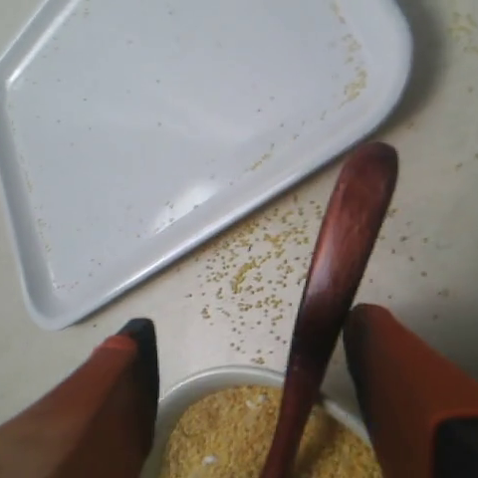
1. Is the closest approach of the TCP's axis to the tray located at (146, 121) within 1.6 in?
No
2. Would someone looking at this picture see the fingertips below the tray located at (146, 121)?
Yes.
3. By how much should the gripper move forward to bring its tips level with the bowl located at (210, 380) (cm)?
Looks like 3.4 cm.
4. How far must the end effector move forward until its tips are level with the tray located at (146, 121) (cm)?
Around 16.2 cm forward.
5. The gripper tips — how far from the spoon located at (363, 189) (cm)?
5.1 cm away.
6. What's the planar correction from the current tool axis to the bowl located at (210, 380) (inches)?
The gripper should go 0.6 in left and 1.4 in down.
